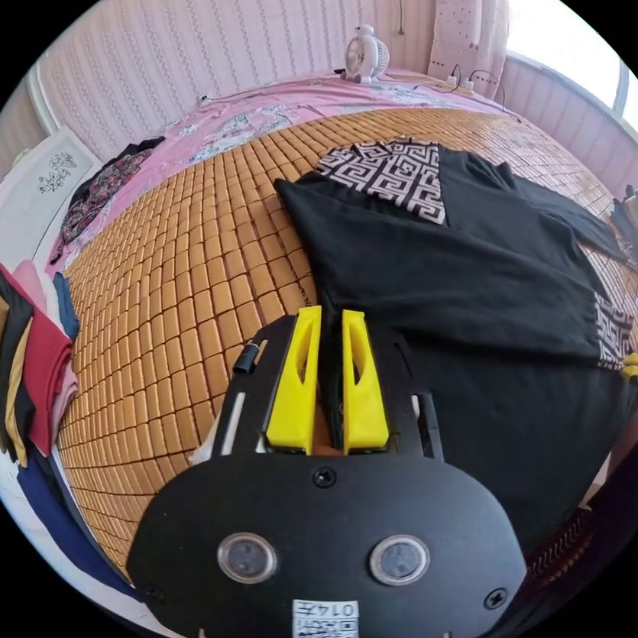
How far away does the spot at <423, 157> sit from the point where this was shot in m?
Depth: 0.309 metres.
The spot at <374, 244> is how far from the spot at <193, 176> in m?
I'd say 0.501 metres.
Give me the depth of the spot at <465, 239>. (in m)
The camera is 0.238 metres from the spot at <465, 239>.
